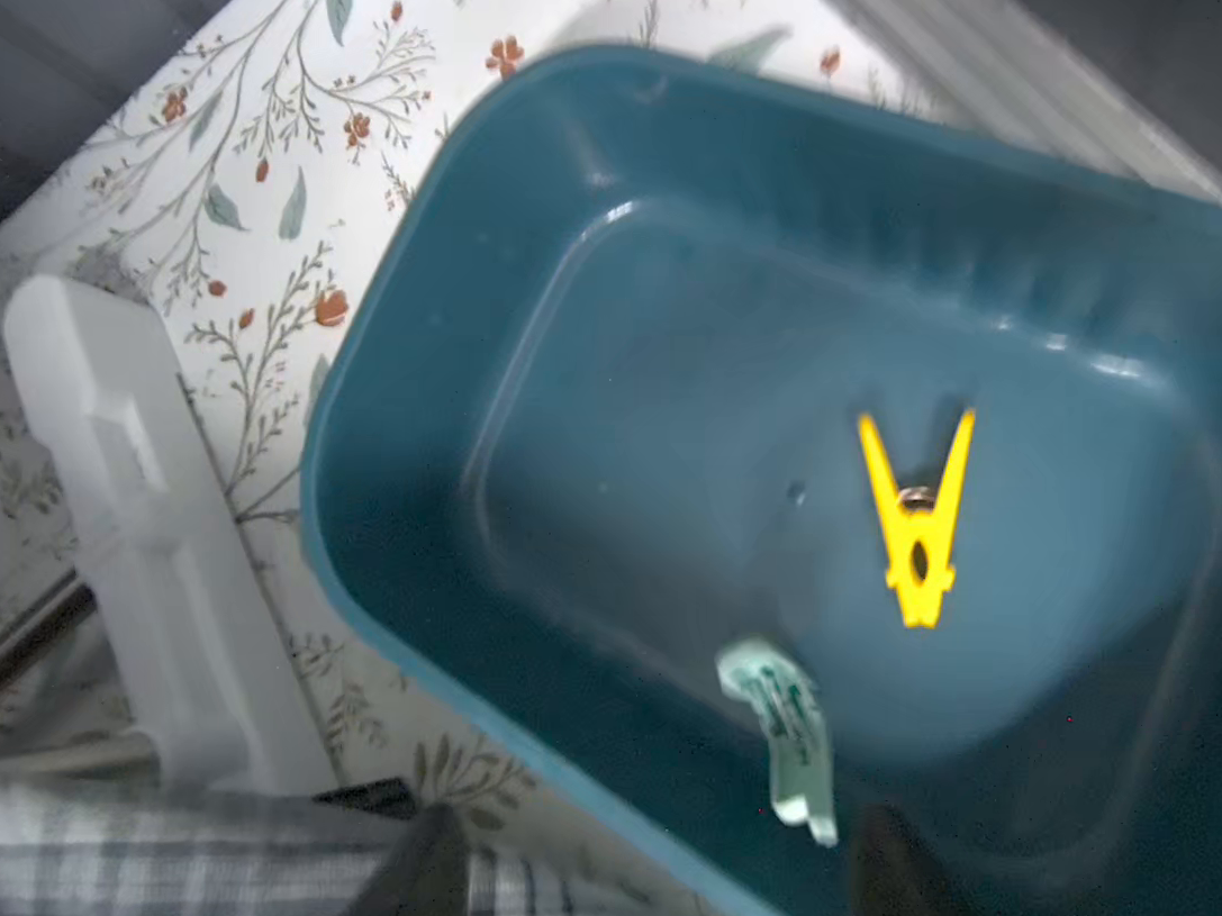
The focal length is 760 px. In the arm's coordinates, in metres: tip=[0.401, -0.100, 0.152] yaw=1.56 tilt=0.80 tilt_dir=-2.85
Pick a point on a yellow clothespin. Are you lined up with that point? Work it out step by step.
Yellow clothespin: at (919, 529)
Where the gripper would land if lowered vertically: (801, 754)
Gap right in the image ≈ 0.034 m
Gap up in the image ≈ 0.055 m
Image right, in the arm's axes = (cos(yaw), sin(yaw)) = (cos(1.56), sin(1.56)) = (0.011, 1.000)
Image up, in the arm's axes = (-sin(yaw), cos(yaw)) = (-1.000, 0.011)
Move = gap right × image right + gap up × image up = 0.034 × (0.011, 1.000) + 0.055 × (-1.000, 0.011) = (-0.055, 0.035) m
New position = tip + move = (0.401, -0.100) + (-0.055, 0.035) = (0.346, -0.065) m
Distance to move = √((-0.055)² + 0.035²) = 0.065 m
Lined up (within 0.02 m)? 0.065 ≥ 0.02, so no
